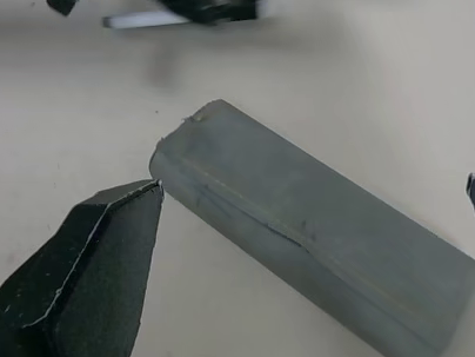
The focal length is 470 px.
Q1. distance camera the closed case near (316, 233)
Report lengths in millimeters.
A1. 208

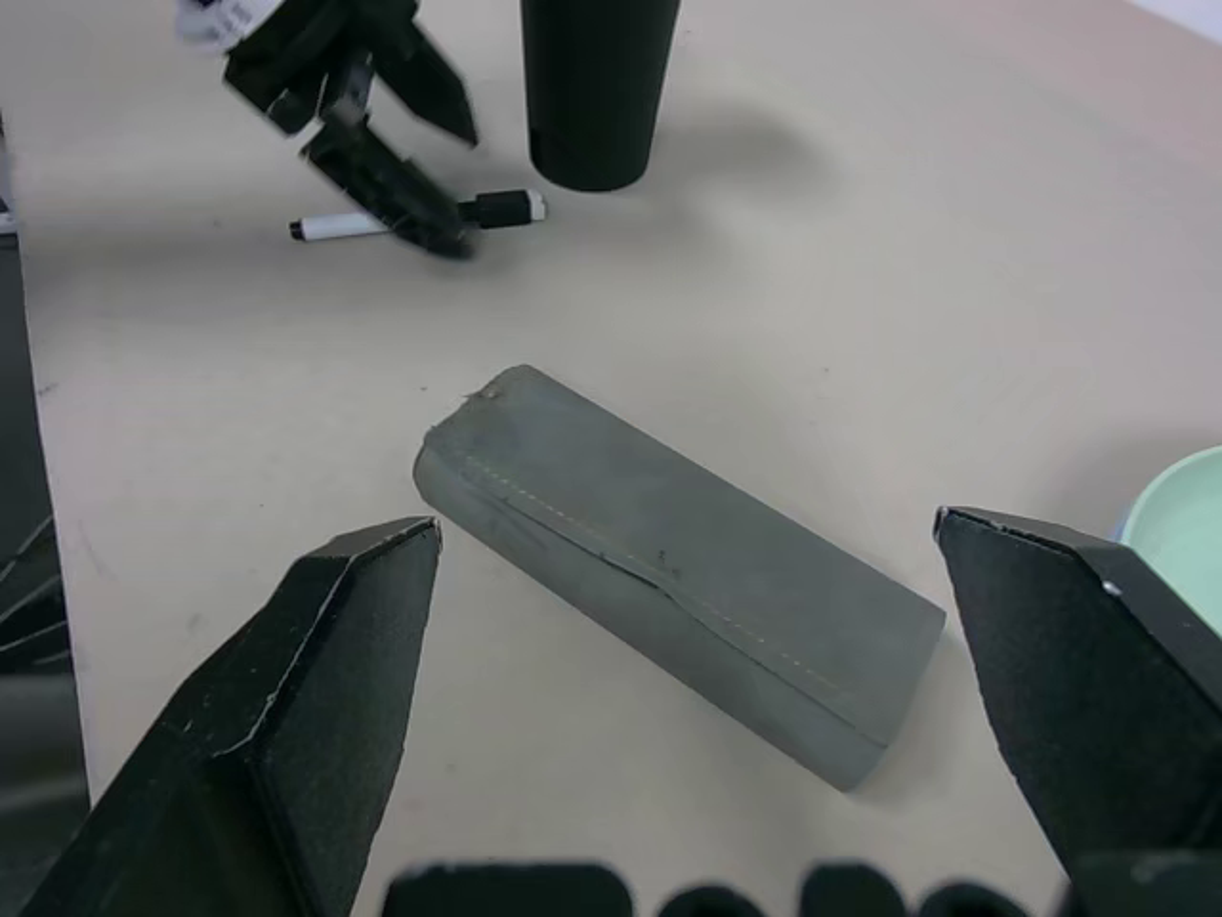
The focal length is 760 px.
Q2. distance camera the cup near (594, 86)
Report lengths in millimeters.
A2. 309

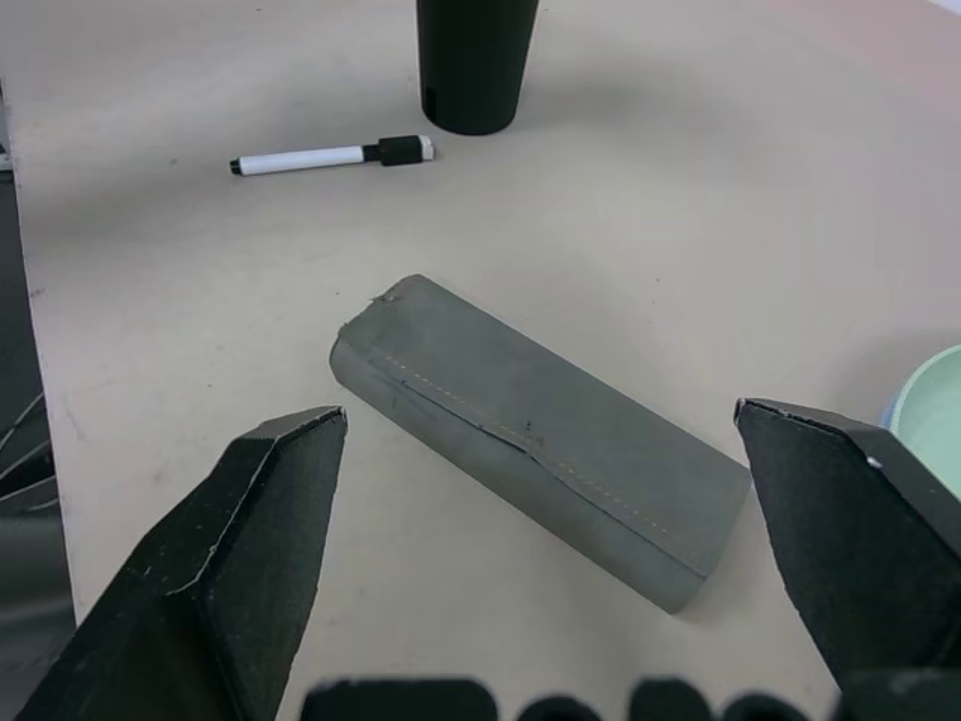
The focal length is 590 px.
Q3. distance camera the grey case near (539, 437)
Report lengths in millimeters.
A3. 217

